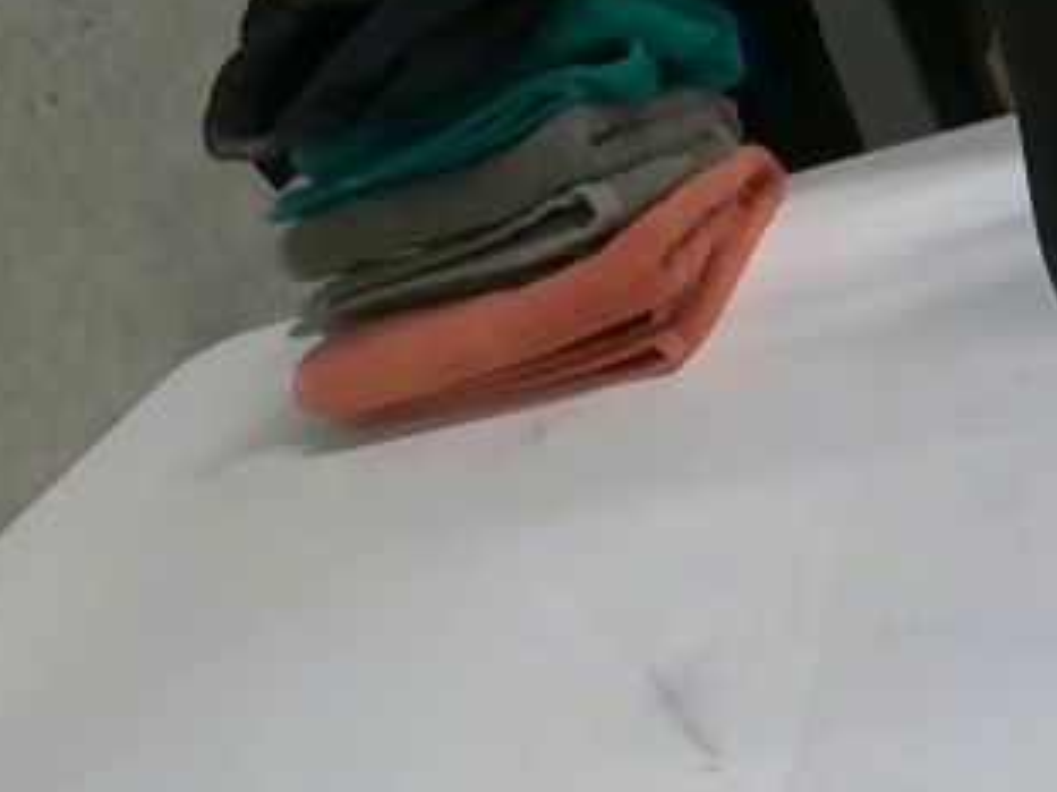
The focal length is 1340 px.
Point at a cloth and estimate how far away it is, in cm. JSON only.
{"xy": [627, 311], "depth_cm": 56.3}
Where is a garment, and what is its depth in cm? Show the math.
Pixel: (504, 253)
Edge pixels: (310, 325), (694, 176)
Size in pixels = √((694 - 310)² + (325 - 176)²) = 412 px
Real size ≈ 20.0 cm
Depth = focal length · real size / size in pixels = 1340 · 20.0 / 412 = 65.0 cm
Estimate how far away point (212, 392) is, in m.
0.862
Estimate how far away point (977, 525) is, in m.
0.396
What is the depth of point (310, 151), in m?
0.636
